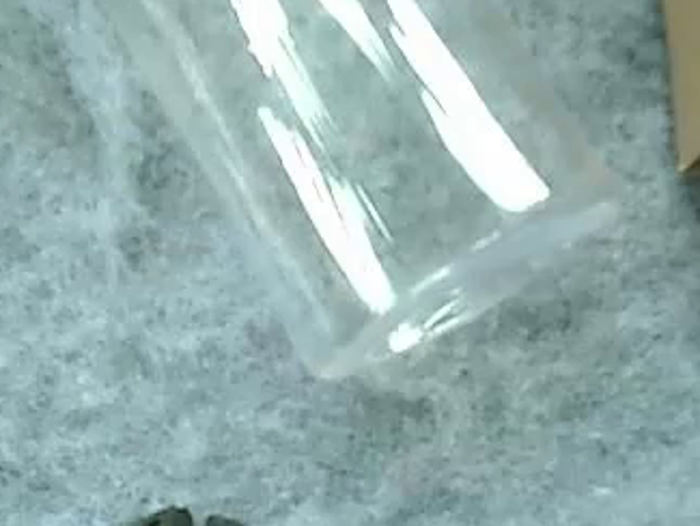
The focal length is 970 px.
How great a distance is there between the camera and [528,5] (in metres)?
0.154

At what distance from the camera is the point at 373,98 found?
150mm

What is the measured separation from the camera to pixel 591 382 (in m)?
0.140

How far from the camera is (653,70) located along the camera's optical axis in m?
0.152

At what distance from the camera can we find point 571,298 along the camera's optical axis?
14.3 centimetres

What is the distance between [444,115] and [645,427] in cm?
5.4

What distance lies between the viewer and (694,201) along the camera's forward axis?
0.147 meters

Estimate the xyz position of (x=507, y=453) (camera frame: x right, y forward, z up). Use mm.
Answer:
(22, 137, -27)

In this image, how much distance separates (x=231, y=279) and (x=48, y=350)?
2.9 centimetres

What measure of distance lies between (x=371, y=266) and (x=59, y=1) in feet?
0.211

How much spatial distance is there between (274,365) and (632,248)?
0.054 m

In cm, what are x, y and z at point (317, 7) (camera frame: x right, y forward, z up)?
(-0.5, 15.3, 3.9)

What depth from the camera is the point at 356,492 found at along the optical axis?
0.135m

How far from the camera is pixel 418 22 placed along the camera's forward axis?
0.502 feet

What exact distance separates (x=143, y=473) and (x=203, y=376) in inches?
0.65

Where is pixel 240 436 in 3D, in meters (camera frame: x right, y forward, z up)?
(-0.016, 0.137, -0.025)

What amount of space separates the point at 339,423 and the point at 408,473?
12mm

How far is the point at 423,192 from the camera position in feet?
0.480
